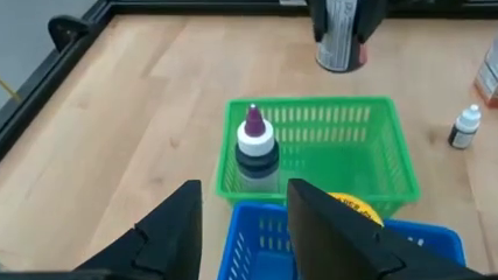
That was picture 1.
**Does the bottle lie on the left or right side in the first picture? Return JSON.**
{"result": "right"}

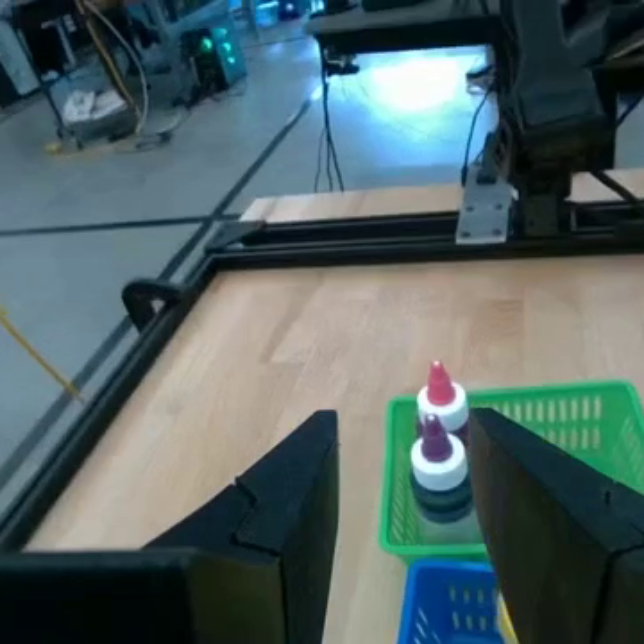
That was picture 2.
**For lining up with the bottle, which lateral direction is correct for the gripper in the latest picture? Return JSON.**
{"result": "right"}

